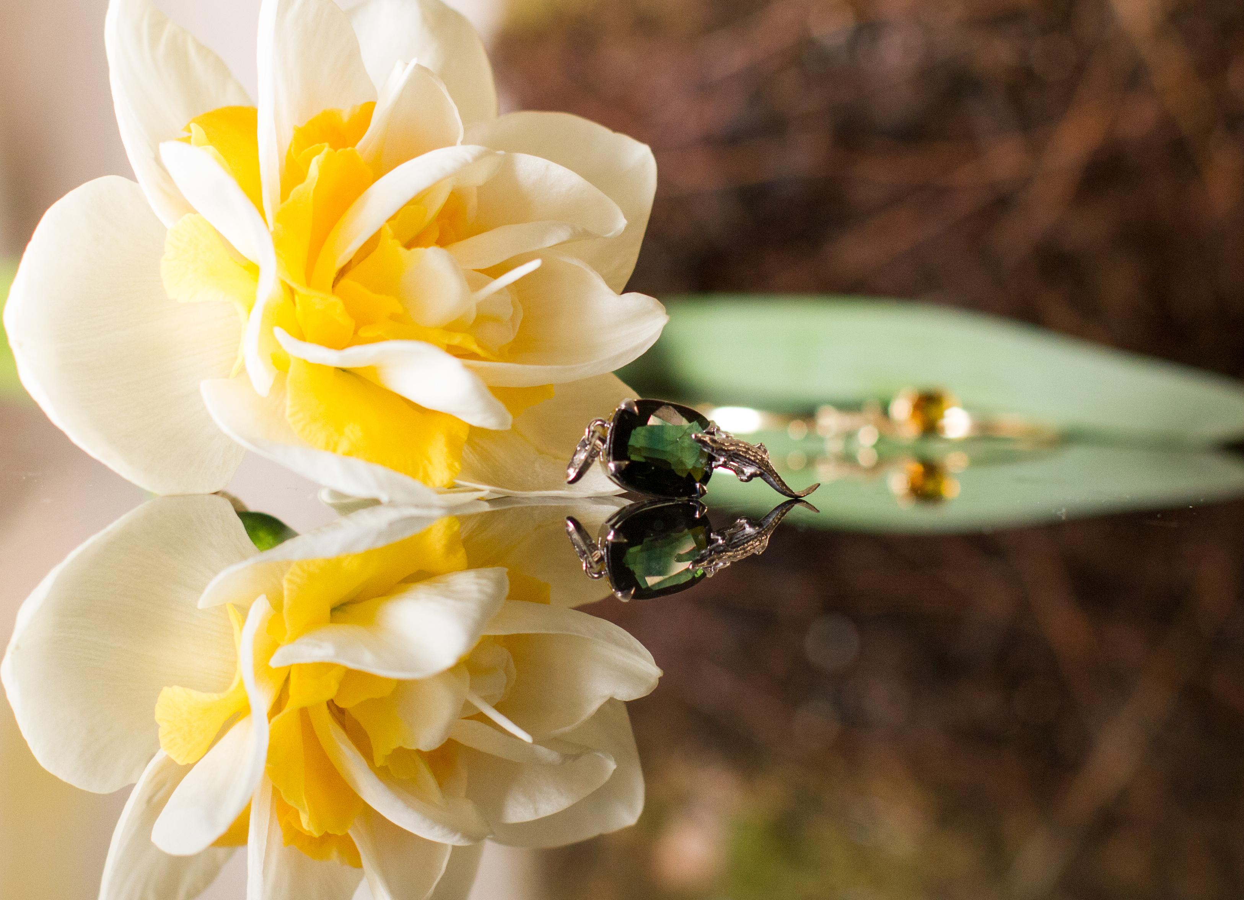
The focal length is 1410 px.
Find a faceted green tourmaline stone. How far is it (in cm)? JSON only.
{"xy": [658, 450], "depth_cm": 15.2}
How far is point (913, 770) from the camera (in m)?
0.142
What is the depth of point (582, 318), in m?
0.143
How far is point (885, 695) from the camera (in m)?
0.154
